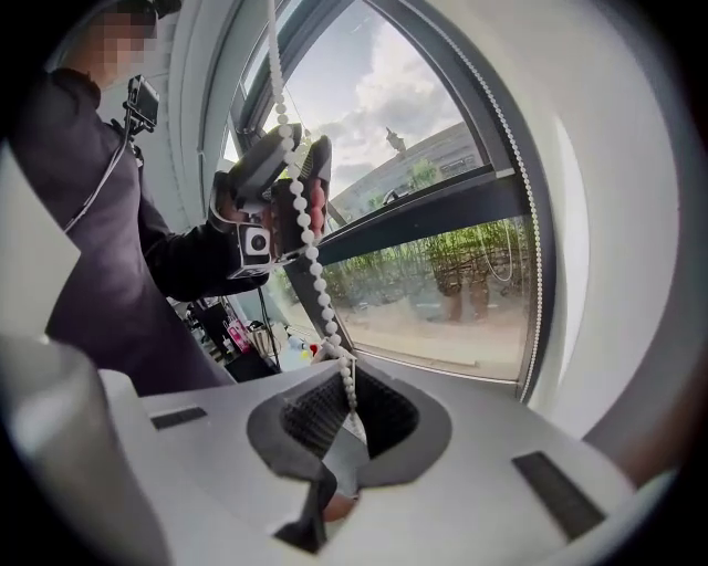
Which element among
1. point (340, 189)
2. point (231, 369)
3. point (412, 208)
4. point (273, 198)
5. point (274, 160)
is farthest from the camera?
point (231, 369)

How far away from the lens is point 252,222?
17.0cm

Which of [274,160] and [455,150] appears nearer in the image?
[274,160]

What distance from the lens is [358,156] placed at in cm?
64.2

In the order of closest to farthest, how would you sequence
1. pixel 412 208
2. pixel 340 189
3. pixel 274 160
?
pixel 274 160, pixel 412 208, pixel 340 189

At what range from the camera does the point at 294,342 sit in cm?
155.7

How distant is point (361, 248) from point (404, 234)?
150 mm

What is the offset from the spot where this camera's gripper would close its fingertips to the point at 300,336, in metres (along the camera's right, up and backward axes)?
(-0.519, -0.492, -1.427)

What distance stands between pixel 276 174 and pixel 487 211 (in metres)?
0.348

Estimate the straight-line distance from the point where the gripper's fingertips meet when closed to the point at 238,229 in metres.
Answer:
0.170

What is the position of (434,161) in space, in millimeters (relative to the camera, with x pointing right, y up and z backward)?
(300, 449, -520)

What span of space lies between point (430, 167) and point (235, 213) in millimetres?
679

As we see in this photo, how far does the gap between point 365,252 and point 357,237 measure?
5.3 centimetres

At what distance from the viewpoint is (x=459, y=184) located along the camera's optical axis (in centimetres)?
25.9

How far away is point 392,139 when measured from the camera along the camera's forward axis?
1.746 feet

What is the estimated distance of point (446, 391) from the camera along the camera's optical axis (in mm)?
546

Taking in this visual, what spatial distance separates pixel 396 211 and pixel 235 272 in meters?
0.345

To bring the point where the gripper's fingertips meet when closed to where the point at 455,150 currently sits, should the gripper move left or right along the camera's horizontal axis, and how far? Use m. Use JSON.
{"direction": "right", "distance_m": 0.365}

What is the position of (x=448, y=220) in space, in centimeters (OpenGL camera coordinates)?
(19.6, 12.5, -31.2)

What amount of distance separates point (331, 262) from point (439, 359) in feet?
2.359

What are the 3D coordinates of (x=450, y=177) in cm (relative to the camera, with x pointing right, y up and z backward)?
(19.4, 20.9, -28.1)

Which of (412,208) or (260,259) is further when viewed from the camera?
(412,208)

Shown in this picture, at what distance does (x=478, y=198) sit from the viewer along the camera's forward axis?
253 mm

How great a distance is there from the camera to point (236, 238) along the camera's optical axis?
0.159 metres

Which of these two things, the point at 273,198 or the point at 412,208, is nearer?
the point at 273,198

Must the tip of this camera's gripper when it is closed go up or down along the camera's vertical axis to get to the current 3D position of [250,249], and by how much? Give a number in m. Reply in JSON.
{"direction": "up", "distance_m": 0.088}

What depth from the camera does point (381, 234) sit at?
17.20 inches
